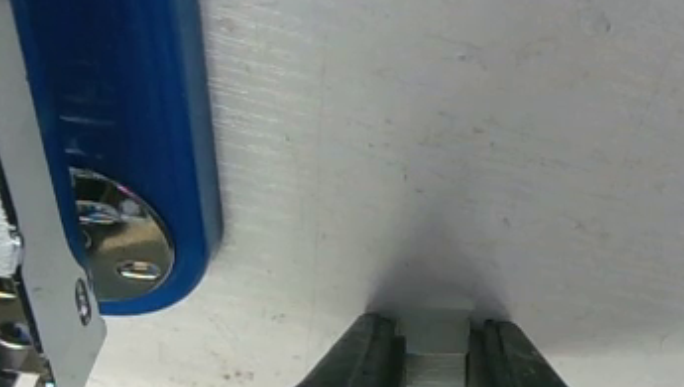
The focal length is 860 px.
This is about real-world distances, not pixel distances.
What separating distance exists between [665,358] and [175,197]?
8.7 centimetres

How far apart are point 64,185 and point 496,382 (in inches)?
2.29

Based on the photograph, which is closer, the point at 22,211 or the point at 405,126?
the point at 22,211

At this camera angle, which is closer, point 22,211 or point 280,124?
point 22,211

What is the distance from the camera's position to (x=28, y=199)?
3.76 inches

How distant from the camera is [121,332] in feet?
0.521

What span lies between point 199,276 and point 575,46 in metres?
0.066

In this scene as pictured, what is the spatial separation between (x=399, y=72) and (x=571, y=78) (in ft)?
0.073

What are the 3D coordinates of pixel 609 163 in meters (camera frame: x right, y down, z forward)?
(0.038, -0.004, 0.117)

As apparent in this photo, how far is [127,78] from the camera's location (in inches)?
4.27

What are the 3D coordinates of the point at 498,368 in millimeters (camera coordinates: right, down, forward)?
(21, 23, 110)

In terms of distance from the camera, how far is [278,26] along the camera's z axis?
110 millimetres

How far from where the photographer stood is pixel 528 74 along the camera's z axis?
109 millimetres

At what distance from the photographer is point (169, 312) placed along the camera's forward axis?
153mm

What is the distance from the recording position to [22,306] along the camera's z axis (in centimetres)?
10.0

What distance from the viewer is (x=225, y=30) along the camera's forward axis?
0.367 ft

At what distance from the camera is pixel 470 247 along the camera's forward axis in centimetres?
13.3

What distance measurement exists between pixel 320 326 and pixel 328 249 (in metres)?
0.020

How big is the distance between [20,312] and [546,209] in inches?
2.80

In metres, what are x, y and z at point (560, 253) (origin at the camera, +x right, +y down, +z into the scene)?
(0.034, 0.009, 0.131)
